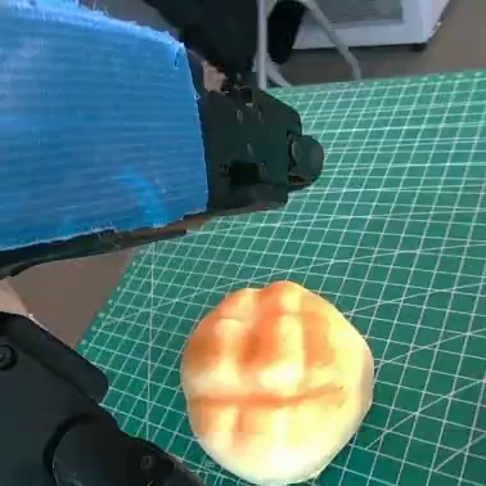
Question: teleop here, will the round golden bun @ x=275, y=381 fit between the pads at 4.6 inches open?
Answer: Yes.

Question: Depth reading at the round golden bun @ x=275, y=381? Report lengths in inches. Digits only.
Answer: 7.1

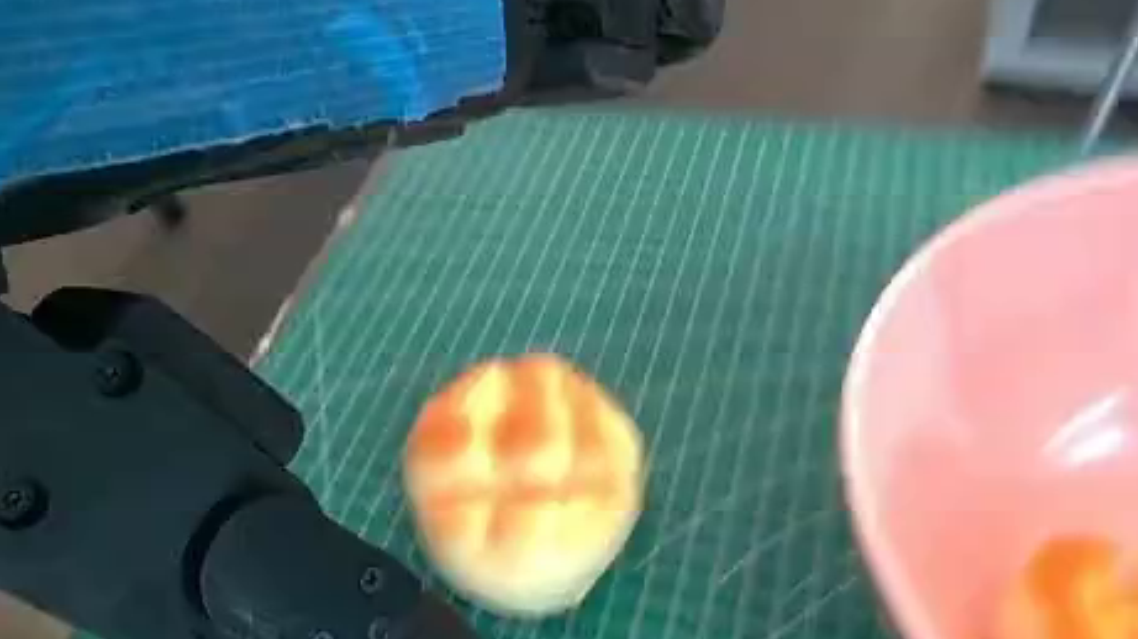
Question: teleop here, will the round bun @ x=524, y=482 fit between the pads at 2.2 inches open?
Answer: No.

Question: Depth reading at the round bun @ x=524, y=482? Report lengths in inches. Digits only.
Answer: 11.2

